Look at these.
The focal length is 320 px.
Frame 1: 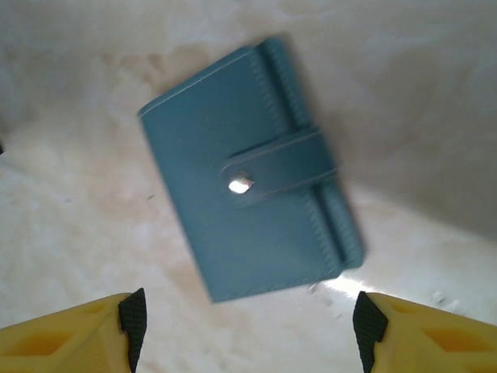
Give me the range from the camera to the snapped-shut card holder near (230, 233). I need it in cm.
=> 15.4
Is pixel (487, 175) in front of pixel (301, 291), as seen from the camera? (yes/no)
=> Yes.
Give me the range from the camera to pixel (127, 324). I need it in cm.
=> 8.5
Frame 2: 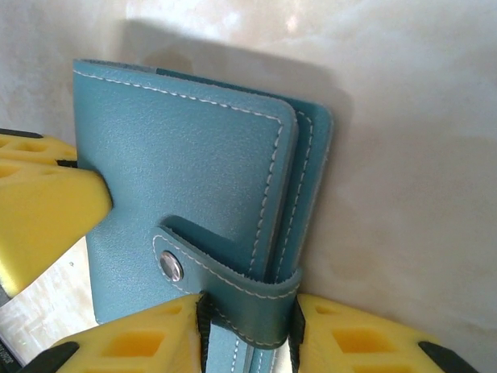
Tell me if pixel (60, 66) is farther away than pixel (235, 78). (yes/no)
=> Yes.
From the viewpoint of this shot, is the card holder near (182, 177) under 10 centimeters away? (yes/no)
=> Yes.
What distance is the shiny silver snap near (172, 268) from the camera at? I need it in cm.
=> 9.4
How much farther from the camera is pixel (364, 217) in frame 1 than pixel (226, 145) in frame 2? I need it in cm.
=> 5.9
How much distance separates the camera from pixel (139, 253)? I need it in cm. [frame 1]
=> 19.8
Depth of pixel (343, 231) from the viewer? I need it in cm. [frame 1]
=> 13.2
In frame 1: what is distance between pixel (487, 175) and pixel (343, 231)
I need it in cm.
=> 5.5
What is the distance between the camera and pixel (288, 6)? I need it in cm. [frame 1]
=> 13.2
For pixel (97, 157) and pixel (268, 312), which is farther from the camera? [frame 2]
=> pixel (97, 157)
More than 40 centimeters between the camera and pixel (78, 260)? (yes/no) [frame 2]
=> No.
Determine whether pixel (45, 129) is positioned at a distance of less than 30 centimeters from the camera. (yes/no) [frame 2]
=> Yes.
